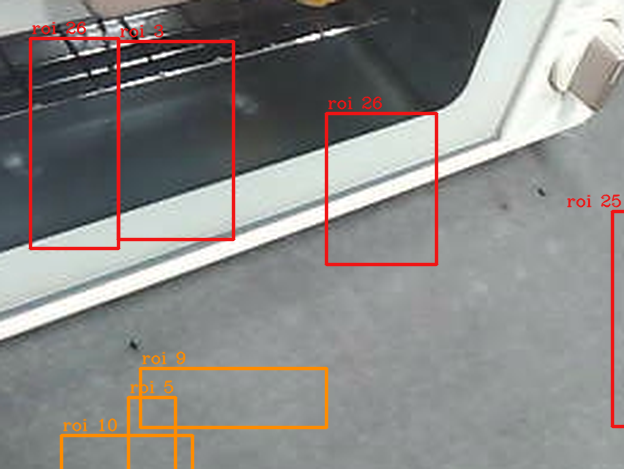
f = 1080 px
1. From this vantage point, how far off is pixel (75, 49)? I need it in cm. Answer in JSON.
{"value_cm": 43.0}
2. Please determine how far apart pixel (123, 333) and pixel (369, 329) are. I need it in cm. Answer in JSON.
{"value_cm": 9.9}
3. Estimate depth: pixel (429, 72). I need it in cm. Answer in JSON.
{"value_cm": 46.1}
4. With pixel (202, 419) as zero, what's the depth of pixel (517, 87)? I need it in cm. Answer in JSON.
{"value_cm": 6.9}
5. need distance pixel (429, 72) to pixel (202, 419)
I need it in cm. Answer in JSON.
{"value_cm": 17.2}
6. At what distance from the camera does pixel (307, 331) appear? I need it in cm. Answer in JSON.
{"value_cm": 44.4}
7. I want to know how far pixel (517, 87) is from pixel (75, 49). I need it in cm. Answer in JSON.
{"value_cm": 18.4}
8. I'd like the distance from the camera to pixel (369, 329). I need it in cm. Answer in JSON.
{"value_cm": 45.0}
